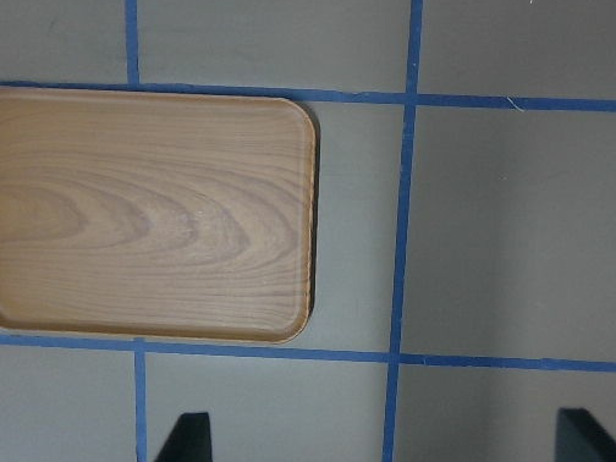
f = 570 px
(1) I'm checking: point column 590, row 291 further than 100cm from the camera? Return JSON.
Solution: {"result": false}
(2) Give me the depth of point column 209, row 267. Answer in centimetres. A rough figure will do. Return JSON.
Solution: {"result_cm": 53}
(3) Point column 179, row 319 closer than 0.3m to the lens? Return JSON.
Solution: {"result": false}
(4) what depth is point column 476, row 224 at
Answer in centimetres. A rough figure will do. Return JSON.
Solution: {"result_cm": 50}
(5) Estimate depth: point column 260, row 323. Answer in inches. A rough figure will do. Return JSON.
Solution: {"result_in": 21}
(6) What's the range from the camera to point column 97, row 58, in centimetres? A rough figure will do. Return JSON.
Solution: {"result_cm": 50}
